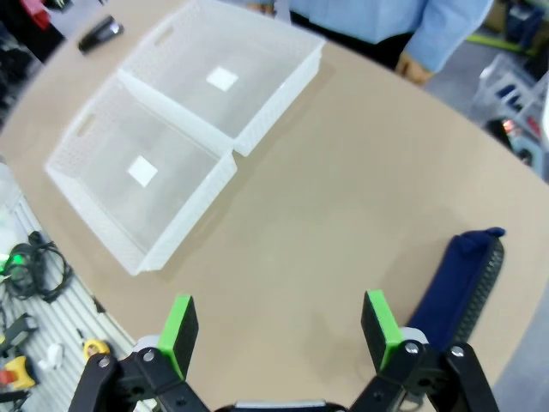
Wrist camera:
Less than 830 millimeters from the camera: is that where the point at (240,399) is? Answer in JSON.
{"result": true}
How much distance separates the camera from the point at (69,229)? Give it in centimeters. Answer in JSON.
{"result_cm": 48.5}
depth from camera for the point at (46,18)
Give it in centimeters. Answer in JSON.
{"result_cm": 111.9}
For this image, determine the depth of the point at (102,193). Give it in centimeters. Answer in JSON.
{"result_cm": 48.7}
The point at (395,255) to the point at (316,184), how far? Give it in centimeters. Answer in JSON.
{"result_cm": 14.8}
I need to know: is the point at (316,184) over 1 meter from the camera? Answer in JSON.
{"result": false}
